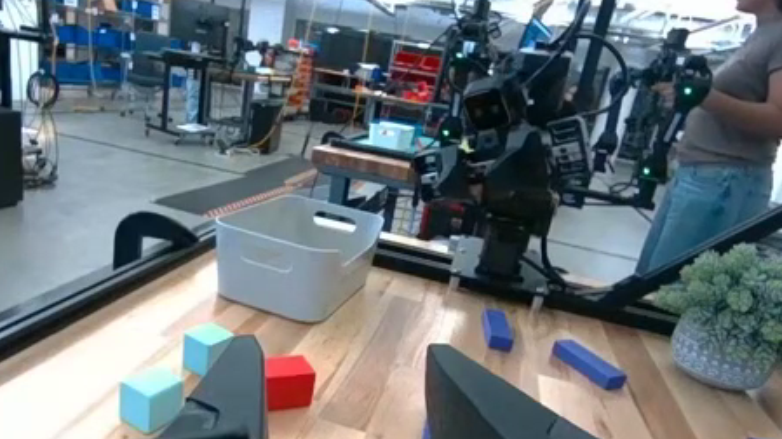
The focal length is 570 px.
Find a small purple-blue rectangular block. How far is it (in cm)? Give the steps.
Pixel: (603, 373)
Edge pixels: (556, 344), (622, 386)
Size in the image = sqrt((622 - 556)^2 + (386 - 344)^2) = 78 px
True size ≈ 7.4 cm
Distance from the camera = focal length * true size / size in the image = 570 * 7.4 / 78 = 54.1 cm
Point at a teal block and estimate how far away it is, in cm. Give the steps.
Pixel: (208, 338)
Edge pixels: (188, 370), (215, 325)
Size in the image = sqrt((215 - 188)^2 + (370 - 325)^2) = 52 px
True size ≈ 4.1 cm
Distance from the camera = focal length * true size / size in the image = 570 * 4.1 / 52 = 44.9 cm
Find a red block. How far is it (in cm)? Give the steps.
Pixel: (289, 373)
Edge pixels: (289, 356), (291, 408)
Size in the image = sqrt((291 - 289)^2 + (408 - 356)^2) = 52 px
True size ≈ 3.9 cm
Distance from the camera = focal length * true size / size in the image = 570 * 3.9 / 52 = 42.8 cm
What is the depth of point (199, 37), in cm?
453.0
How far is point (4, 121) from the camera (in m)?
3.11
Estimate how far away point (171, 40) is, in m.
4.61
